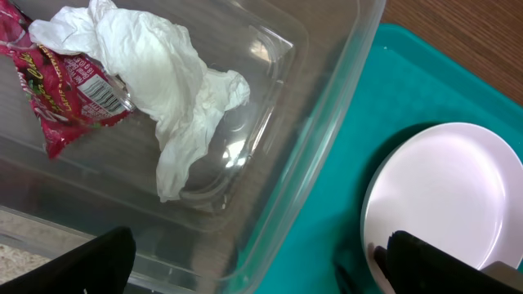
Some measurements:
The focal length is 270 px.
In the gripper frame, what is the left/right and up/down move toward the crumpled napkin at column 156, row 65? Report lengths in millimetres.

Move 62 millimetres to the left and 47 millimetres up.

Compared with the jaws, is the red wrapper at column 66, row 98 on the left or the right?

Left.

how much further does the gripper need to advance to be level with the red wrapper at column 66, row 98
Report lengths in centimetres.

9.0 centimetres ahead.

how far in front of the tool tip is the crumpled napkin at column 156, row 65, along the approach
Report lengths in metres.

Looks like 0.092 metres.

